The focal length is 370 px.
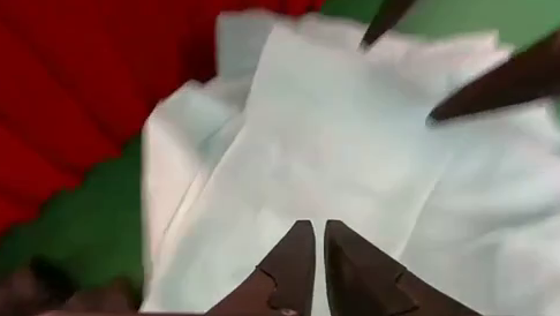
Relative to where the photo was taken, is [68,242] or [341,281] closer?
[341,281]

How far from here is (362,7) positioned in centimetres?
30.4

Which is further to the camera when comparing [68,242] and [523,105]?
[68,242]

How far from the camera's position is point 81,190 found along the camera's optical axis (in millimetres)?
243

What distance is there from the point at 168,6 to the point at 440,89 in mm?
148

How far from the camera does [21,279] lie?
0.608 feet

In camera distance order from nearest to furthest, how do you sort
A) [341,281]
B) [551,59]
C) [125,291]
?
[341,281], [551,59], [125,291]

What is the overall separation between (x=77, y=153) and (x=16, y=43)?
88 millimetres

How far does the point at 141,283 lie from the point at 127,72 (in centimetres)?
12.2

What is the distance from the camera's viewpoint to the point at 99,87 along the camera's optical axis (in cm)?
20.2

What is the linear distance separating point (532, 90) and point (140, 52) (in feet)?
0.602

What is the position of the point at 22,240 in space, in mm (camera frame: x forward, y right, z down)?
(229, -164, 52)

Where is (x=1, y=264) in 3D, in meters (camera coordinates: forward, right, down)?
(0.223, -0.172, 0.066)

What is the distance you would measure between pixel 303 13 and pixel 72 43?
0.588 ft

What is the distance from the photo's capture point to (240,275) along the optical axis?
0.154 metres

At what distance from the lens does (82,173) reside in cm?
24.2

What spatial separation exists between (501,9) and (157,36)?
10.47 inches

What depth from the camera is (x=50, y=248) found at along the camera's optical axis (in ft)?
0.743

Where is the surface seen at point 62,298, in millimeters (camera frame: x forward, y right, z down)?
(183, -110, 71)

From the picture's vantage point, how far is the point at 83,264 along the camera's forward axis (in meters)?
0.222

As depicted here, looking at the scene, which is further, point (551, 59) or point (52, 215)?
point (52, 215)

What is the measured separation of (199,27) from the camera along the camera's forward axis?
0.741ft

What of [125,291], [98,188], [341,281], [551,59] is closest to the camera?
[341,281]
